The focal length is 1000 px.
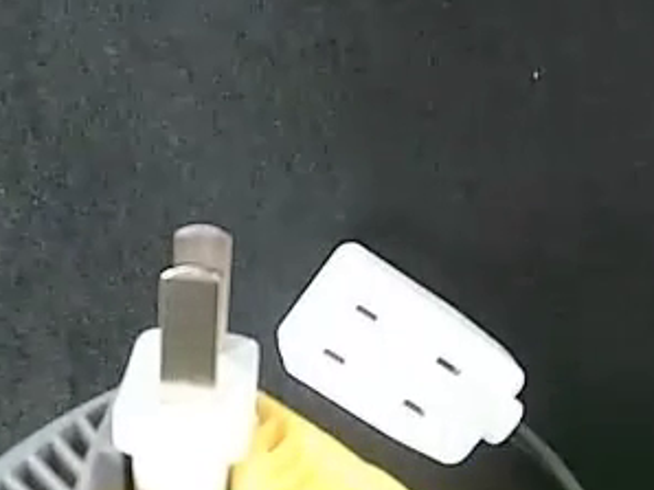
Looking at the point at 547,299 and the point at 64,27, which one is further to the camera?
the point at 547,299

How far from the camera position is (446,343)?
223mm

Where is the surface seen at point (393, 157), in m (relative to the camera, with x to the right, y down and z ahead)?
(0.015, -0.019, 0.225)

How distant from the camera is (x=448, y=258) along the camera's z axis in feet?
0.764

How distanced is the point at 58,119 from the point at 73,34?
0.061 feet

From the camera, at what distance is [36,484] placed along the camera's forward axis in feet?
0.333

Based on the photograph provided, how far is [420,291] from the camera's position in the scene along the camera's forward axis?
0.738ft

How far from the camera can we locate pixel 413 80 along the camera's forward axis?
0.222m

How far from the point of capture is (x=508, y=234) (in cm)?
23.3

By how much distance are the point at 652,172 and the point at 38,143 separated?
0.449ft

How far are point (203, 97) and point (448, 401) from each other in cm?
8.6

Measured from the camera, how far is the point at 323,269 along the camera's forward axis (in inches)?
8.85

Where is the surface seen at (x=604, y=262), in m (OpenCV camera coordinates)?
(0.063, 0.004, 0.238)

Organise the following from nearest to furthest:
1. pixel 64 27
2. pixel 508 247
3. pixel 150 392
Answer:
pixel 150 392, pixel 64 27, pixel 508 247

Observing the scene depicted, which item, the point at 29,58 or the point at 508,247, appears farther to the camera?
the point at 508,247

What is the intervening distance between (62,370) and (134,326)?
0.020 meters

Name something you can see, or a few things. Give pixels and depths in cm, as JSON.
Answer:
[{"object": "outlet socket", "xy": [404, 354], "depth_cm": 22.2}, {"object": "two-prong plug", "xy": [183, 376], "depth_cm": 11.4}]

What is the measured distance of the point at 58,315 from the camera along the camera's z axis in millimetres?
224
